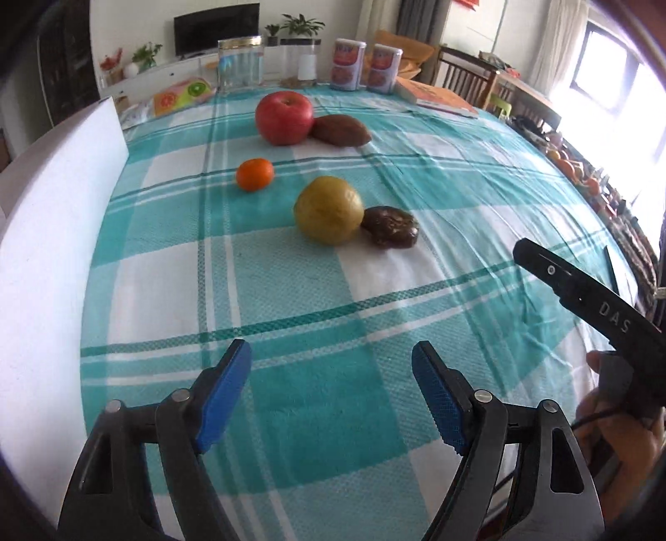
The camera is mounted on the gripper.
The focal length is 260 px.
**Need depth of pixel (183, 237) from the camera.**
It's about 0.180 meters away.

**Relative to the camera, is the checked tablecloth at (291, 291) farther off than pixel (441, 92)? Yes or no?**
no

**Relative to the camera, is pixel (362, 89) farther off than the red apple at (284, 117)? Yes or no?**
yes

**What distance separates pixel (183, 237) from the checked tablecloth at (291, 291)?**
About 0.102 meters, straight-line.

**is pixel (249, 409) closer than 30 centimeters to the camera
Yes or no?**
yes

